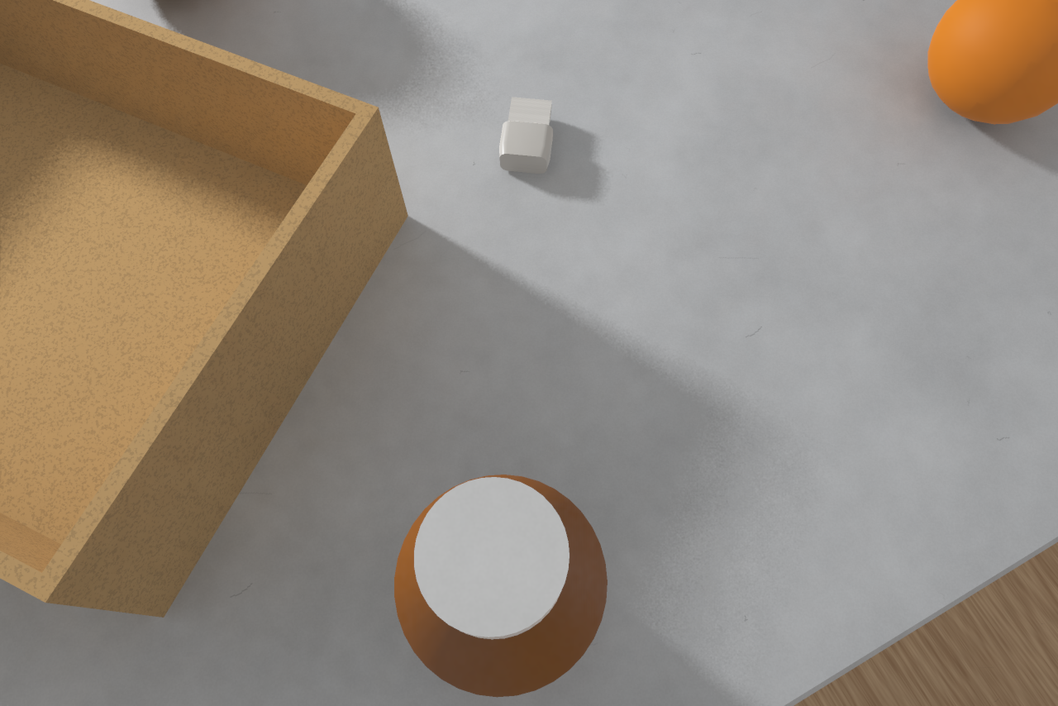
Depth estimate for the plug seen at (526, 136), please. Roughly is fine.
354 millimetres
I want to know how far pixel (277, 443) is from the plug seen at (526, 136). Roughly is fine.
182 millimetres
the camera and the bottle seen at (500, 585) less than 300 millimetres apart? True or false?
true
